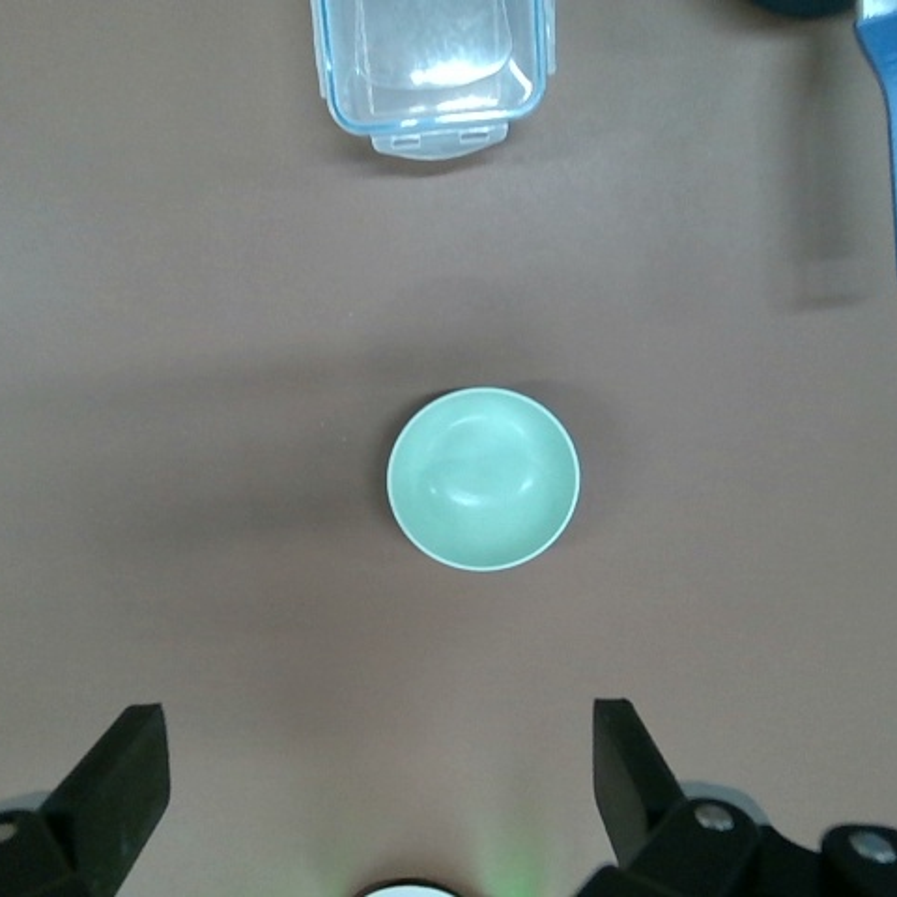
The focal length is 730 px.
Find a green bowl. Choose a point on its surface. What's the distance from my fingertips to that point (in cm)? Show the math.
Where the fingertips would meet: at (381, 714), depth: about 16.4 cm
Green bowl: at (484, 466), depth: about 54.6 cm
Ahead = object depth - fingertip depth = 54.6 - 16.4 = 38.2 cm
Right of the fingertips: about 5.3 cm
Down from the fingertips: about -4.9 cm
Distance = sqrt(ahead^2 + right^2 + down^2) = sqrt(38.2^2 + 5.3^2 + (-4.9)^2) = 38.9 cm
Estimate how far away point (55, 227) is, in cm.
52.2
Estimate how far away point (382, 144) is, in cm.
44.3
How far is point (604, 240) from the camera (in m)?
0.512
